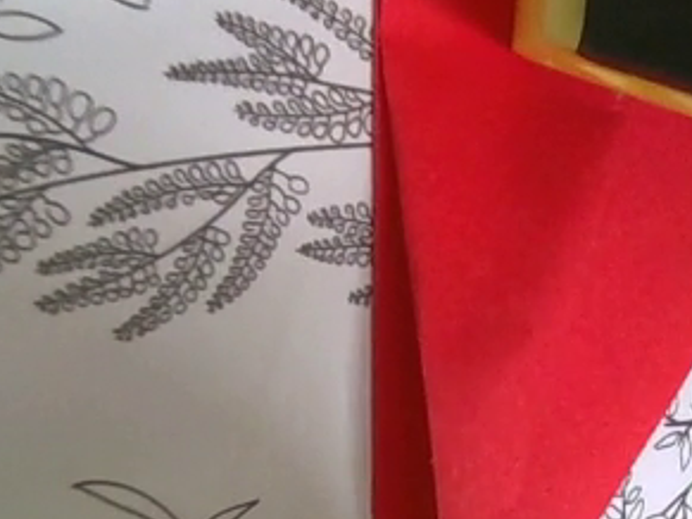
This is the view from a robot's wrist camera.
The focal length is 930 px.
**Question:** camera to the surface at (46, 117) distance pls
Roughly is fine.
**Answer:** 9 centimeters.

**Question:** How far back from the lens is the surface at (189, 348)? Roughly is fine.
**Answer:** 10 centimeters.

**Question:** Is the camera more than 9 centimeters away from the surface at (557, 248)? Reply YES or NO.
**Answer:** YES.

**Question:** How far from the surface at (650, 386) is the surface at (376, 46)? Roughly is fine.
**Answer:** 6 centimeters.

